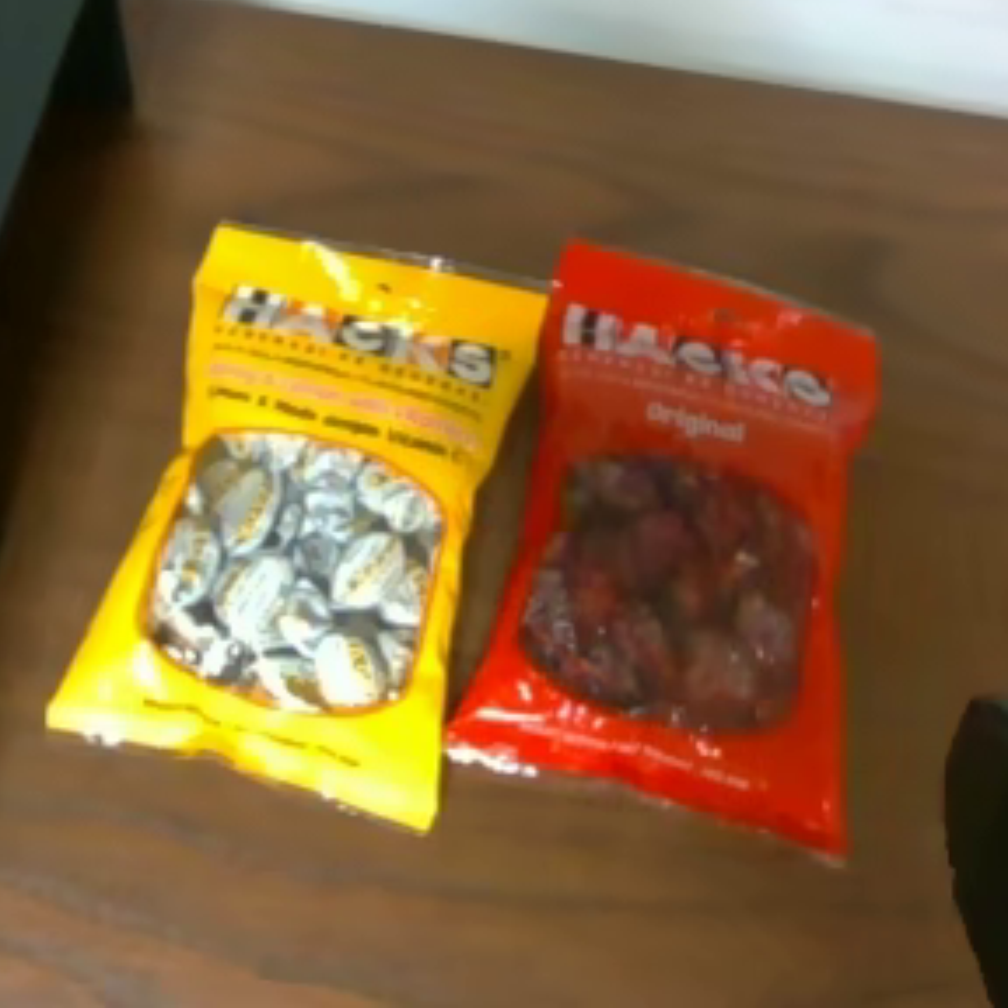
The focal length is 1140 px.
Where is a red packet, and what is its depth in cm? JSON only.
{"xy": [659, 673], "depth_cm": 32.1}
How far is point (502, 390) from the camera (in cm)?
36.0
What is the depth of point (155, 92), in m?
0.43
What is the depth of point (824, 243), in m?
0.41
